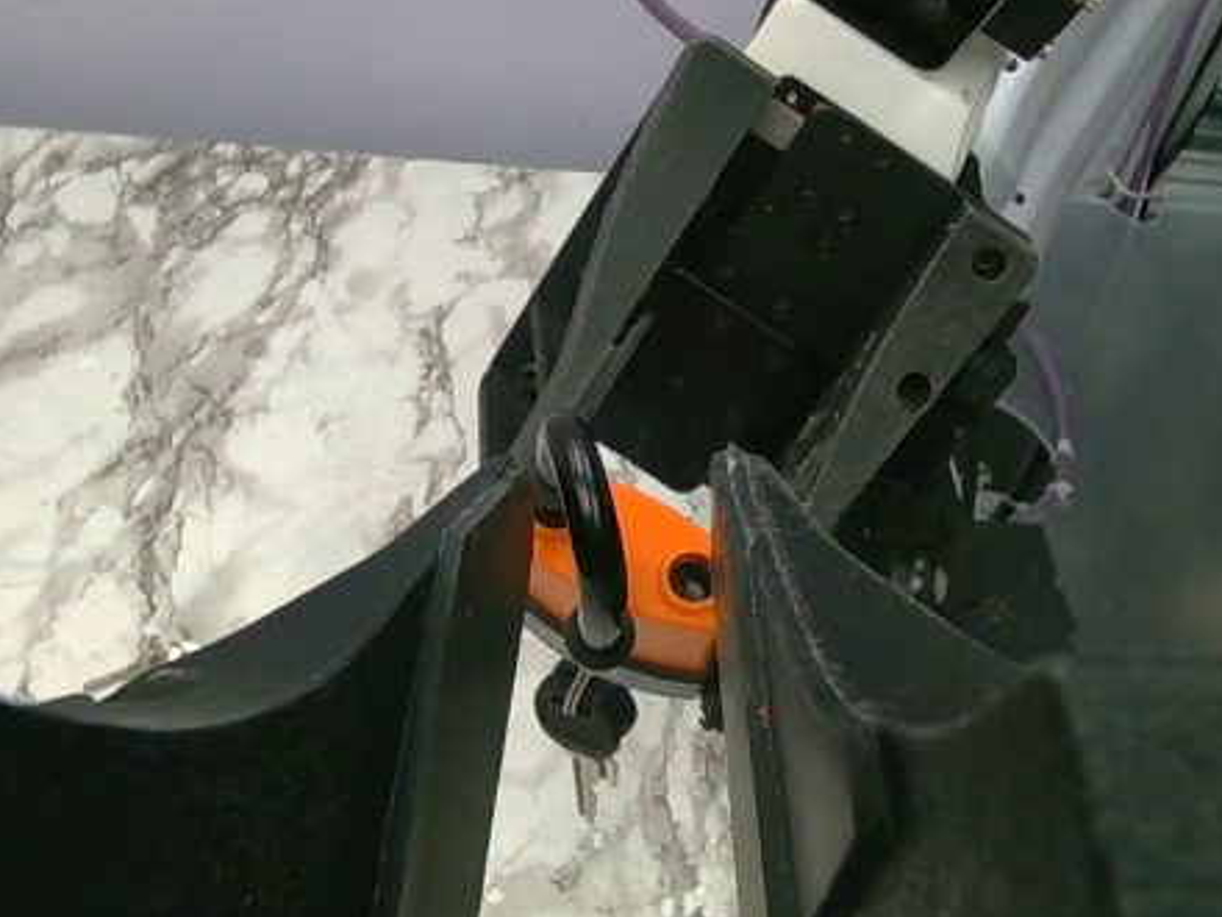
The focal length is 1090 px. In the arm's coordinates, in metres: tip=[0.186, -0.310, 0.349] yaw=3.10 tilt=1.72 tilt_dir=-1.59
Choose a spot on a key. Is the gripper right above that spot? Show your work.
Key: pixel (584, 709)
Where the gripper would land: (609, 545)
Gap right in the image ≈ 0.000 m
Gap up in the image ≈ 0.012 m (measured parallel to the ground, though from here the point appears below the landing spot)
Image right, in the arm's axes = (cos(yaw), sin(yaw)) = (cos(3.10), sin(3.10)) = (-0.999, 0.042)
Image up, in the arm's axes = (-sin(yaw), cos(yaw)) = (-0.042, -0.999)
Move = gap right × image right + gap up × image up = 0.000 × (-0.999, 0.042) + 0.012 × (-0.042, -0.999) = (-0.001, -0.012) m
Target = tip + move = (0.186, -0.310) + (-0.001, -0.012) = (0.185, -0.322) m
Distance to move = √((-0.001)² + (-0.012)²) = 0.012 m
Lined up (within 0.02 m)? 0.012 < 0.02, so yes
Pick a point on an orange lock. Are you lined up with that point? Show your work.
Orange lock: pixel (665, 543)
Where the gripper would land: (609, 545)
Gap right in the image ≈ 0.010 m
Gap up in the image ≈ 0.015 m
Image right, in the arm's axes = (cos(yaw), sin(yaw)) = (cos(3.10), sin(3.10)) = (-0.999, 0.042)
Image up, in the arm's axes = (-sin(yaw), cos(yaw)) = (-0.042, -0.999)
Move = gap right × image right + gap up × image up = 0.010 × (-0.999, 0.042) + 0.015 × (-0.042, -0.999) = (-0.011, -0.015) m
Target = tip + move = (0.186, -0.310) + (-0.011, -0.015) = (0.175, -0.325) m
Distance to move = √((-0.011)² + (-0.015)²) = 0.019 m
Lined up (within 0.02 m)? 0.019 < 0.02, so yes
